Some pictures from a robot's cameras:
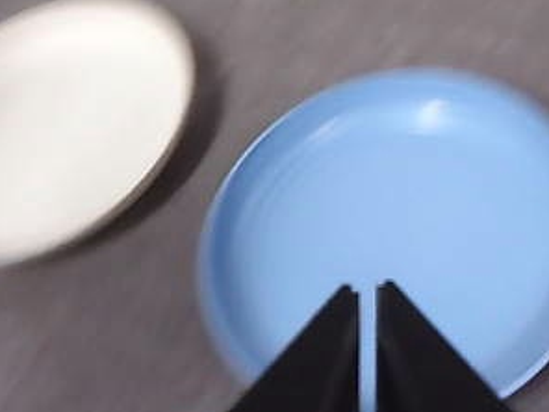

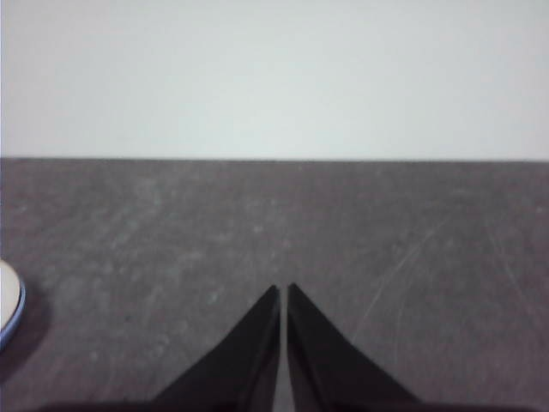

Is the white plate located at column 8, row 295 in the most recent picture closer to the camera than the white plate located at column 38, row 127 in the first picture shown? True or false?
true
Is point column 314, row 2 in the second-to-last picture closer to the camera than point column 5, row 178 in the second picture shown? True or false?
true
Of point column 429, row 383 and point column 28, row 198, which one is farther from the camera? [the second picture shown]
point column 28, row 198
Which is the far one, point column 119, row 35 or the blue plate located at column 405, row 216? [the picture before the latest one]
point column 119, row 35
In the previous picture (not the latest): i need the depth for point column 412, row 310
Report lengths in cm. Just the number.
11
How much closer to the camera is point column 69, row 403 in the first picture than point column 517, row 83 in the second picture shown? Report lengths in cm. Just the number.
21
